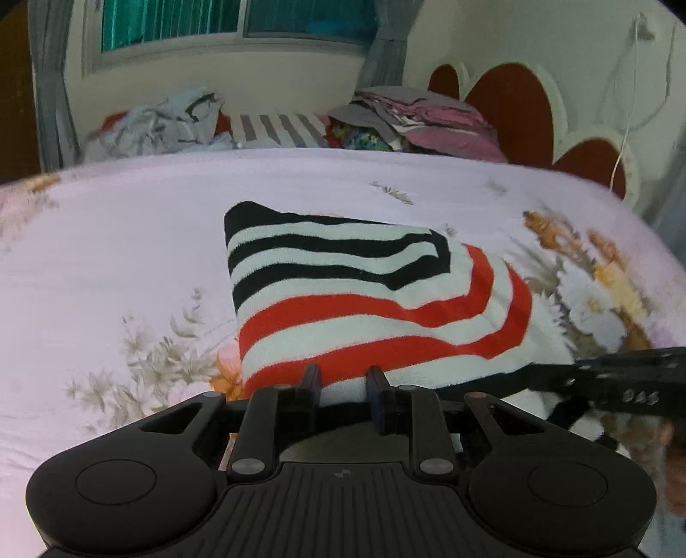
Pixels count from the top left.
(1) The small knitted garment at pixel (365, 300) or the floral bedsheet at pixel (107, 257): which one is farther away from the camera?
Solution: floral bedsheet
(2) What is the depth value of the point at (323, 298)? In cm, please. Just the number.
Solution: 18.2
(3) If I'm looking through this camera, how far away is the point at (332, 126)? In cm, please. Just the number.
Solution: 129.3
(4) Guess how far the point at (264, 100) is from the lens. In cm, please. Just the number.
Solution: 144.1
(5) How distant is the floral bedsheet at pixel (107, 257) from the small knitted garment at pixel (365, 300)? In cm, please. Just the number.
Solution: 23.7
(6) What's the distance between the point at (332, 126) and the point at (170, 360)? In cm, please. Just the number.
Solution: 136.2
(7) depth from camera for the point at (562, 253)
In cm, please. Just the number.
Solution: 37.7
(8) What depth would a depth sensor at the camera report for the point at (187, 382)? In cm, please. Just the number.
Solution: 18.3
